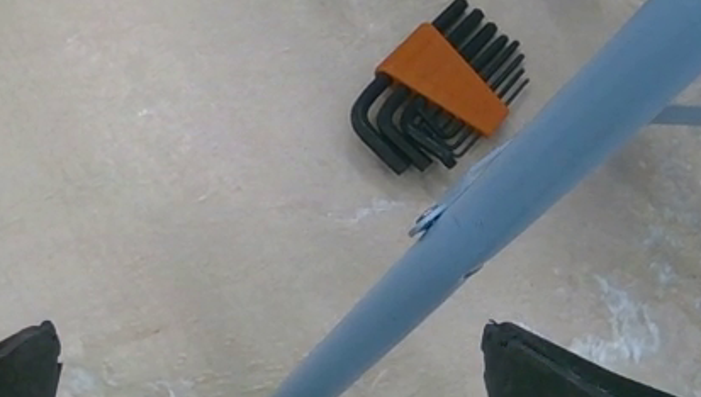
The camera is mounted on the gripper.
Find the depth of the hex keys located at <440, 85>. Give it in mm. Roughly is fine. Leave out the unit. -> 288
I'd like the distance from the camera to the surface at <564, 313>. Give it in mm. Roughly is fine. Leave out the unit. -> 284
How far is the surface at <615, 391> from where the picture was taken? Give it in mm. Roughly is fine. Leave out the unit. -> 103
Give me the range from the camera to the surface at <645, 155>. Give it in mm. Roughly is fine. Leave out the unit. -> 300
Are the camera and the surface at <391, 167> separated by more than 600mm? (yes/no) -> No.
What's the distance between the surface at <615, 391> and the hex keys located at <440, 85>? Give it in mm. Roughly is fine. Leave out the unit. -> 197
